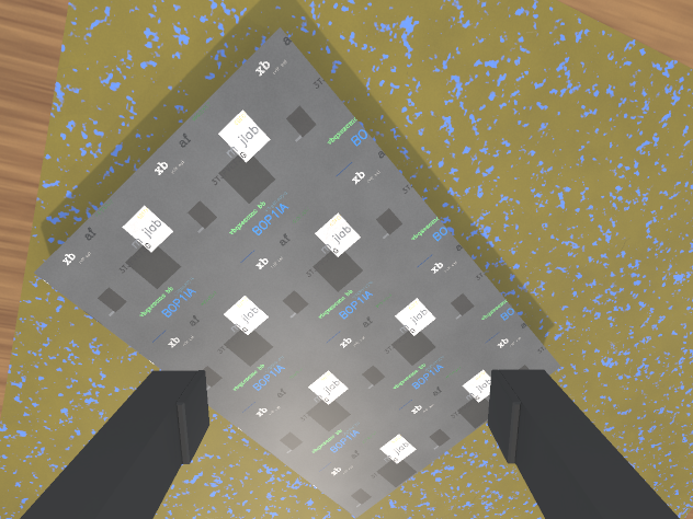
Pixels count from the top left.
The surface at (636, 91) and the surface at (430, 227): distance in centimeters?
13 centimeters
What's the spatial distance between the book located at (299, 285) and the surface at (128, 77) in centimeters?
Roughly 12 centimeters.
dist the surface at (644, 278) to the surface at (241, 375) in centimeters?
About 24 centimeters.
